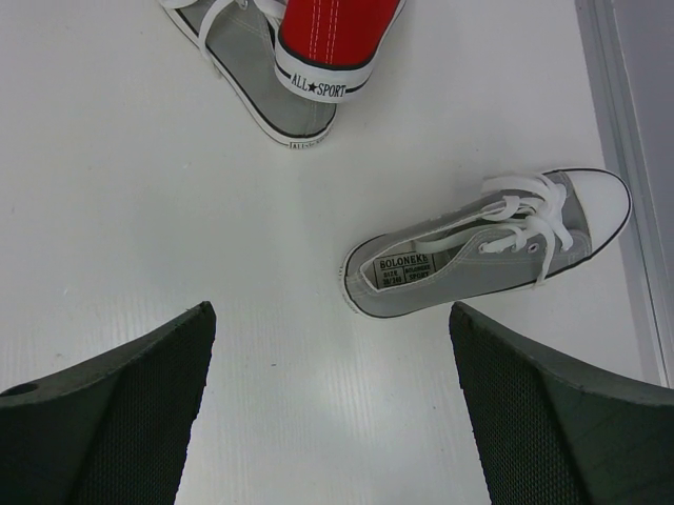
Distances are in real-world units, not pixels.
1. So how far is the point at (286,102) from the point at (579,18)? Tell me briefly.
The distance is about 32.2 centimeters.
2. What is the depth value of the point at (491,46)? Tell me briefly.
It's about 38.5 centimeters away.
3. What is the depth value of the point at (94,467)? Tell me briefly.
Roughly 7.5 centimeters from the viewpoint.
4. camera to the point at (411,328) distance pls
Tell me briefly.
Estimated at 34.1 centimeters.
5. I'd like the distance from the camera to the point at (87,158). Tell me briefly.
About 33.2 centimeters from the camera.
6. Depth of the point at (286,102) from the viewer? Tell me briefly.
The camera is 31.3 centimeters from the point at (286,102).
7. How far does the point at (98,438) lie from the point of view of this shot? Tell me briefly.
7.6 centimeters or so.
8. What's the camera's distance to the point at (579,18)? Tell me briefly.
Around 40.9 centimeters.
